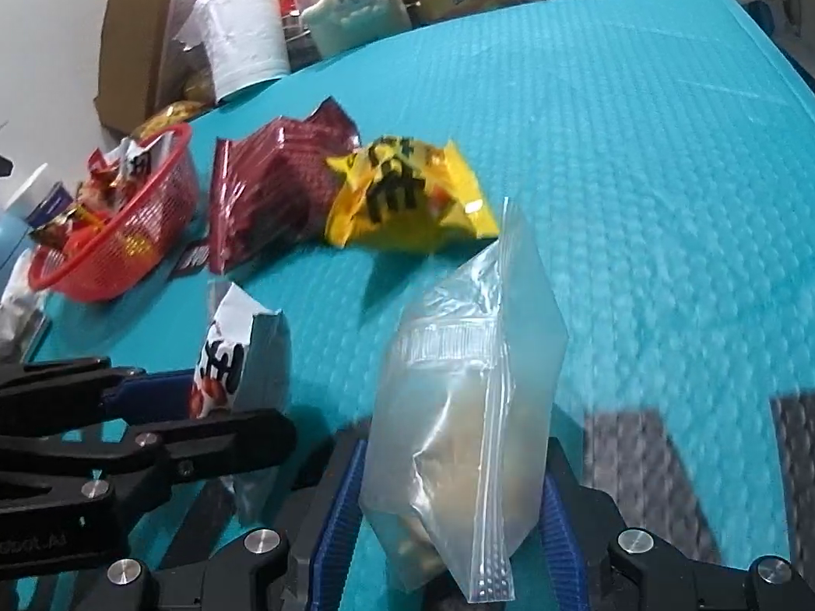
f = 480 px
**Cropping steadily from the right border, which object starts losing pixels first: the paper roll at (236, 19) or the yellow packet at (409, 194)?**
the yellow packet

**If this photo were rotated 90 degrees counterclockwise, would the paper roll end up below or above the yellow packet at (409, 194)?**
below

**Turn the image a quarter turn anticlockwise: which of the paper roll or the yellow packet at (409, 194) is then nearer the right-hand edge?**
the yellow packet

